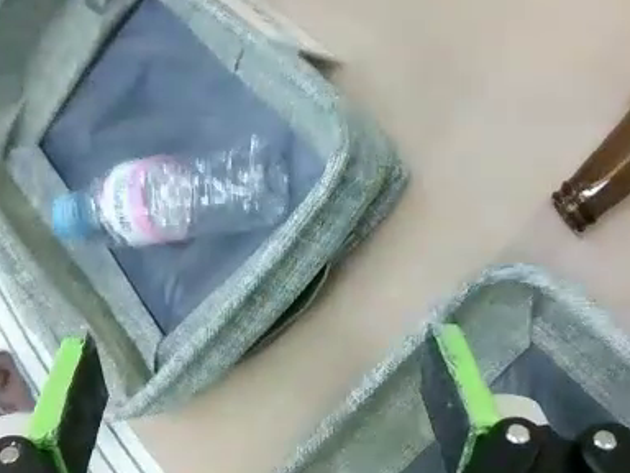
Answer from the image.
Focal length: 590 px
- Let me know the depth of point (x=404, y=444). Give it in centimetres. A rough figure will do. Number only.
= 32
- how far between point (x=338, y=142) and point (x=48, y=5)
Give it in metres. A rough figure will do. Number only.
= 0.28
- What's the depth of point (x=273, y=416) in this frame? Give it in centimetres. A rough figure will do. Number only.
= 36
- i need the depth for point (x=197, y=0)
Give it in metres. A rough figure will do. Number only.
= 0.29
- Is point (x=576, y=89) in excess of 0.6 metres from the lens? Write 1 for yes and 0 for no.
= 0
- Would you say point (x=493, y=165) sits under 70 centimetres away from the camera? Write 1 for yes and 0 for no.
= 1
